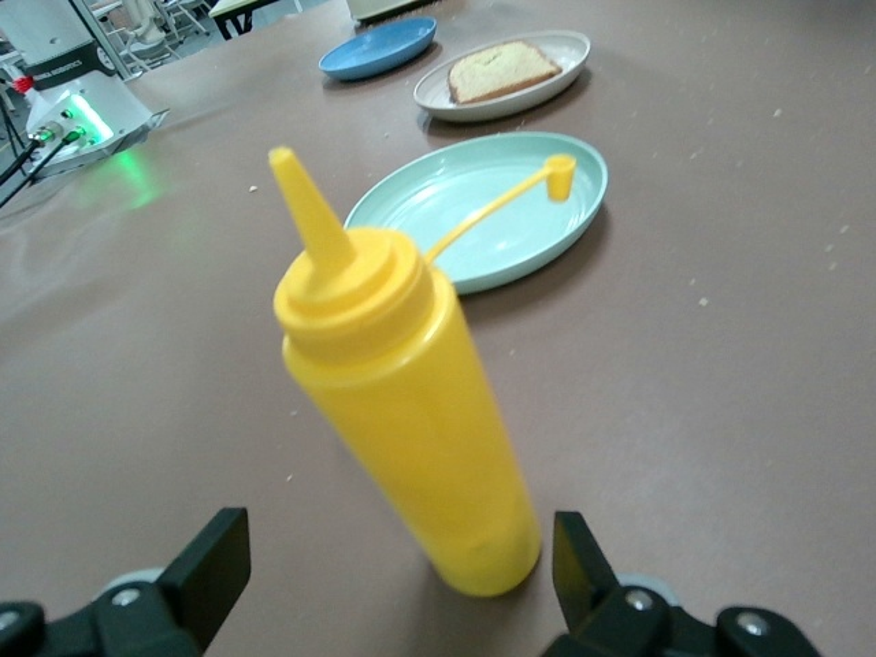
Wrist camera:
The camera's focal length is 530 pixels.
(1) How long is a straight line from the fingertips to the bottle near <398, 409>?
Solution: 5.5 centimeters
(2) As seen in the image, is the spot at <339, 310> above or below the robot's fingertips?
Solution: above
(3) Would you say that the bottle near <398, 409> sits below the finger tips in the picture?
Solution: no
